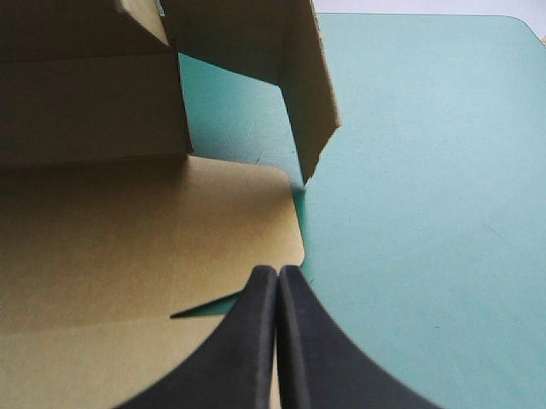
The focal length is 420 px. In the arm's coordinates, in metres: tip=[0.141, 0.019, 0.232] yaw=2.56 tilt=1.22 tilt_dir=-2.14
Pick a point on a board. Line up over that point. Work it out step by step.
Board: at (129, 247)
Spot straight below the gripper: below the picture
Offset right in the picture ≈ -0.117 m
Offset up in the picture ≈ 0.141 m
Picture right, in the arm's axes = (cos(yaw), sin(yaw)) = (cos(2.56), sin(2.56)) = (-0.836, 0.549)
Picture up, in the arm's axes = (-sin(yaw), cos(yaw)) = (-0.549, -0.836)
Move = offset right × picture right + offset up × picture up = -0.117 × (-0.836, 0.549) + 0.141 × (-0.549, -0.836) = (0.020, -0.182) m
Goal = tip + move = (0.141, 0.019) + (0.020, -0.182) = (0.161, -0.163) m
Length of the move = √(0.020² + (-0.182)²) = 0.183 m
Lined up before moving (within 0.02 m)? 0.183 ≥ 0.02, so no
